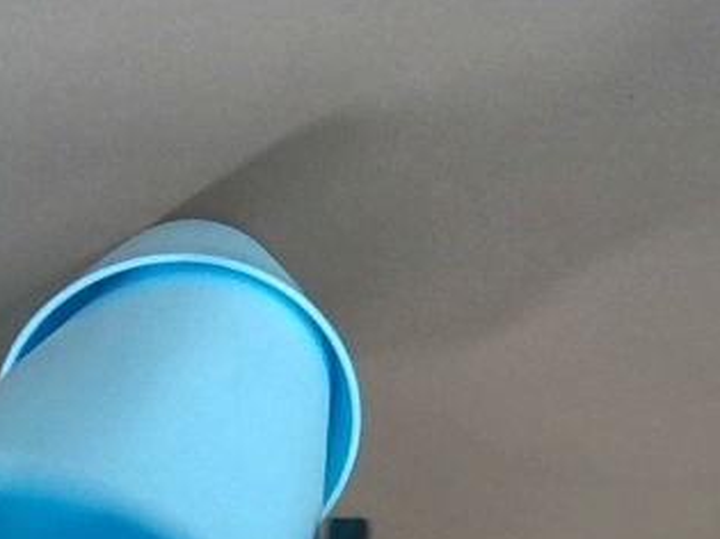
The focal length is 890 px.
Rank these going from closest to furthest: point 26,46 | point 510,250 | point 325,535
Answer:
point 325,535, point 26,46, point 510,250

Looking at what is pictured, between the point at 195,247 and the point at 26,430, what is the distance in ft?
0.281

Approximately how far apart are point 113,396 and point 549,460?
19.3 cm

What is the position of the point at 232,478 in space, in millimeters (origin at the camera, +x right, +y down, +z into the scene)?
(-20, 33, 139)

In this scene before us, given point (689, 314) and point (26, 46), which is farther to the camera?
point (689, 314)

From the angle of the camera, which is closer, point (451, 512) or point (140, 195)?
point (140, 195)

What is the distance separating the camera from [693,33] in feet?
0.815

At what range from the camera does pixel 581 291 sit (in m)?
0.276

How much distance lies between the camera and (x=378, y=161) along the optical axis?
0.844 ft

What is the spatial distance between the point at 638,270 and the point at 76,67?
6.96 inches

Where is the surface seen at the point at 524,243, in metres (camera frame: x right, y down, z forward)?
(0.050, -0.008, 0.269)

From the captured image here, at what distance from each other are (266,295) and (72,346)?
0.050 meters

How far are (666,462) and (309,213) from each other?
5.89 inches

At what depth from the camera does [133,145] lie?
249 millimetres

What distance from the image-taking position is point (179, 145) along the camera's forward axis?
25.0cm

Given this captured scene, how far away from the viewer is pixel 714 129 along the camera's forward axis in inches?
10.21

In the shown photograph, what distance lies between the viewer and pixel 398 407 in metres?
0.288

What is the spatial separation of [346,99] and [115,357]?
0.398 feet

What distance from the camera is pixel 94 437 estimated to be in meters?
0.131

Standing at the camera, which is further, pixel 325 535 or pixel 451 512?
pixel 451 512

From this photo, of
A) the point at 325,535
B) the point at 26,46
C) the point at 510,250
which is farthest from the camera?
the point at 510,250

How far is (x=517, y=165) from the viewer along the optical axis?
26.0cm

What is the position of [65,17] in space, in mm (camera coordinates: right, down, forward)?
(-79, -68, 235)
